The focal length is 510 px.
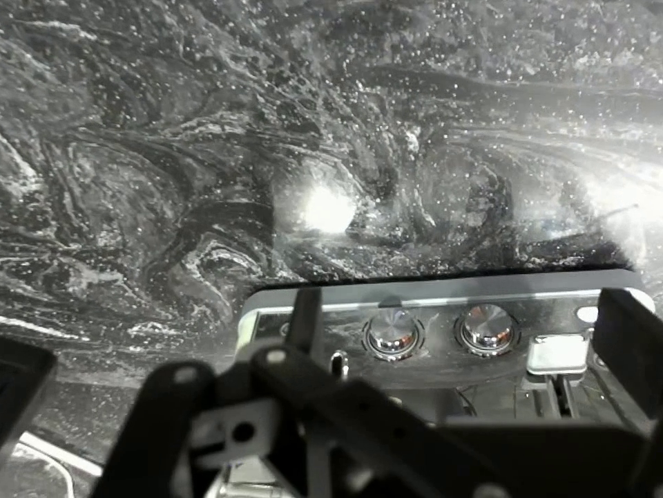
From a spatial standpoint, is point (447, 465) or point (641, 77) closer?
point (447, 465)

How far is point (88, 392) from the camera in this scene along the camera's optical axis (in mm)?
475

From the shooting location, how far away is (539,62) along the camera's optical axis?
0.252 metres

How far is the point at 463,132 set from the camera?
0.916ft

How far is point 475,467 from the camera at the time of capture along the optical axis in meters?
0.073

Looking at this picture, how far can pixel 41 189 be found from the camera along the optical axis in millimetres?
331

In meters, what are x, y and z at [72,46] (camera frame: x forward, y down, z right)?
(0.271, -0.104, -0.133)

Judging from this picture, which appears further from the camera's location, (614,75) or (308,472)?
(614,75)

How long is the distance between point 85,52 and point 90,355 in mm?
265

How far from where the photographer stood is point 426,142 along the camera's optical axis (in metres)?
0.285

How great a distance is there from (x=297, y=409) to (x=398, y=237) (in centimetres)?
24.0

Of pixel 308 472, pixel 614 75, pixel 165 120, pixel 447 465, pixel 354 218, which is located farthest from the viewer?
pixel 354 218

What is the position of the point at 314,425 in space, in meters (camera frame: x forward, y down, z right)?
(0.094, 0.032, -0.003)

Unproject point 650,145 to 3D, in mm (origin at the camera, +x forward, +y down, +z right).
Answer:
(276, -58, 180)

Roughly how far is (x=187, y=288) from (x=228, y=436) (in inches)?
10.86

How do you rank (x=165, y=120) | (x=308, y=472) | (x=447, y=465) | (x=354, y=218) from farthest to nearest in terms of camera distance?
(x=354, y=218), (x=165, y=120), (x=308, y=472), (x=447, y=465)

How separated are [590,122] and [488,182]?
6.3cm

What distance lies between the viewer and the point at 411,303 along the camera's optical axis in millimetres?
329

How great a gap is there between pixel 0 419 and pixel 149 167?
0.237m

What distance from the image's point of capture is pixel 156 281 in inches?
14.79

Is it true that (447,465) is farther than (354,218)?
No

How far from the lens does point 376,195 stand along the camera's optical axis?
12.20 inches
